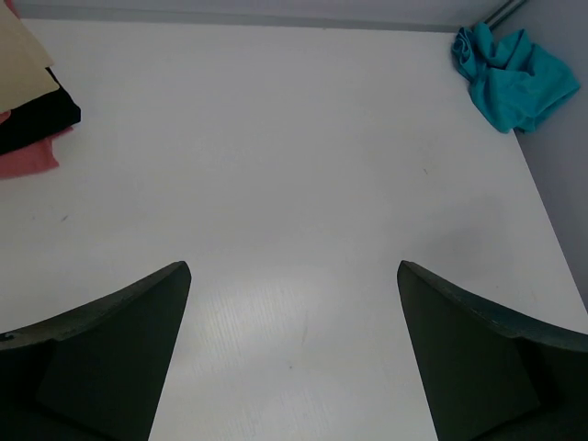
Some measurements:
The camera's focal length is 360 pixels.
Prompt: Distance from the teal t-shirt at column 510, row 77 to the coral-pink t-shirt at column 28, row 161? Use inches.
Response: about 32.3 inches

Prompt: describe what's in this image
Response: A mostly bare white surface seen between two dark gripper fingers, with a crumpled teal cloth at the top right and a pile of tan, black and coral-pink fabric at the top left edge.

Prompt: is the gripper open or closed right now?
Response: It's open, with a wide gap between the two fingers.

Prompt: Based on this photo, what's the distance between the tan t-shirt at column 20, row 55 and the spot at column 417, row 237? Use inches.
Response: about 21.4 inches

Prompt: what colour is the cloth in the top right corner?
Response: It's teal.

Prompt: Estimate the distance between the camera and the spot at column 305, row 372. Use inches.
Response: about 18.1 inches

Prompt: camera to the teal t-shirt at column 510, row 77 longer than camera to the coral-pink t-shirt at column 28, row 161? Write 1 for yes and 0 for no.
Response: 1

